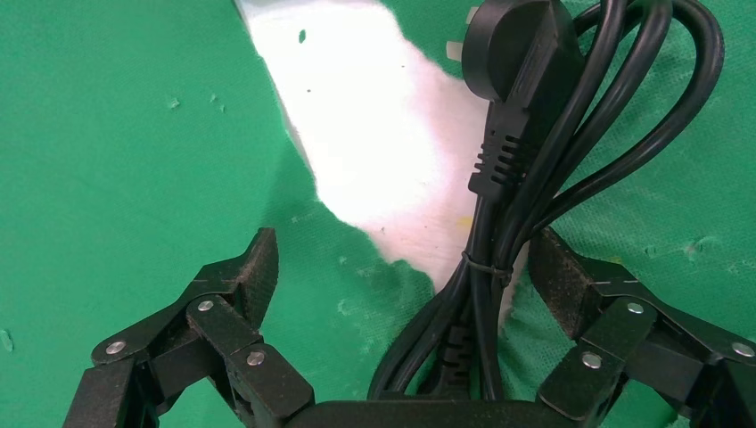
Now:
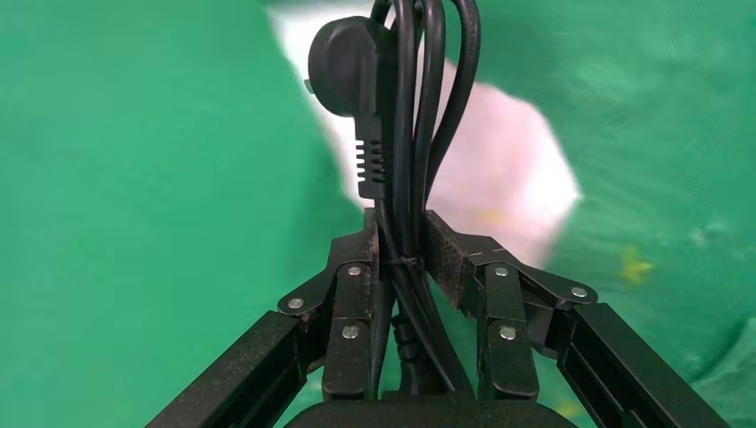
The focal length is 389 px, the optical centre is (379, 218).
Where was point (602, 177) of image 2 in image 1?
hidden
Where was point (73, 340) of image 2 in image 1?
out of view
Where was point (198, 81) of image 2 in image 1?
[103, 36]
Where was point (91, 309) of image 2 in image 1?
[2, 306]
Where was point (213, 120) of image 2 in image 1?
[123, 84]
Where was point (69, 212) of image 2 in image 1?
out of view
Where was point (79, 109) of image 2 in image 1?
out of view
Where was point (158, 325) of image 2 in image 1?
[77, 324]
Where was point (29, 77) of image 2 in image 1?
out of view
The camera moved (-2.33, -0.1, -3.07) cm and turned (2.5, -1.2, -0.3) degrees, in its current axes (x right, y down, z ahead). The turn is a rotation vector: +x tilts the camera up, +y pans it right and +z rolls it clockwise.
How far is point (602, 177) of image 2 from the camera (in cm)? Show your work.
Same point in image 1: hidden, so can't triangulate
Depth ≈ 17.1 cm
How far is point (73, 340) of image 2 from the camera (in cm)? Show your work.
Same point in image 1: out of view, so can't triangulate
Depth ≈ 27.0 cm
